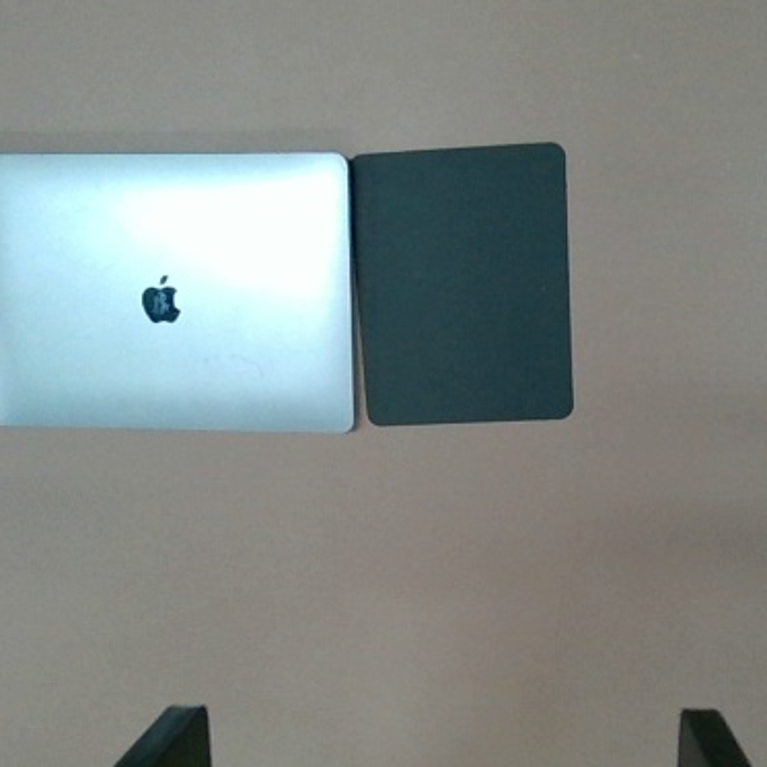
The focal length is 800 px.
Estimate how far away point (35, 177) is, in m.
0.608
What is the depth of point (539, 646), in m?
0.670
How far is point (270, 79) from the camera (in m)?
0.591
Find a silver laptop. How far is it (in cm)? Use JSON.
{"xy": [161, 290], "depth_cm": 61.8}
